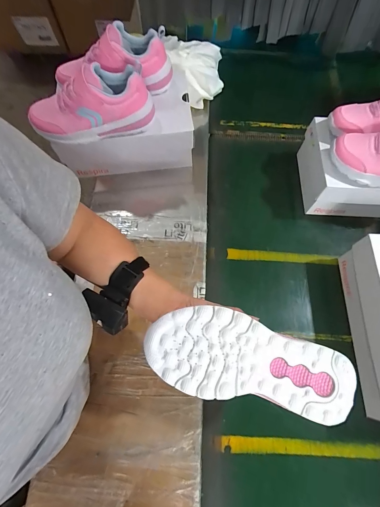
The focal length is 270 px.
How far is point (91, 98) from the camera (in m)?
0.454
